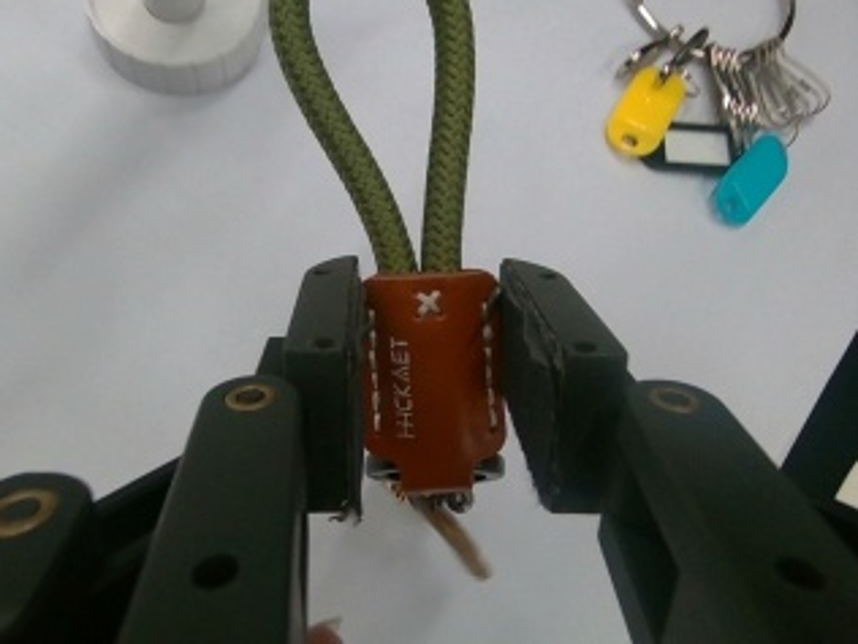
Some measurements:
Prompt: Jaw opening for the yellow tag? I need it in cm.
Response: 2 centimetres

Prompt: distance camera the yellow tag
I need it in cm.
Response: 23 centimetres

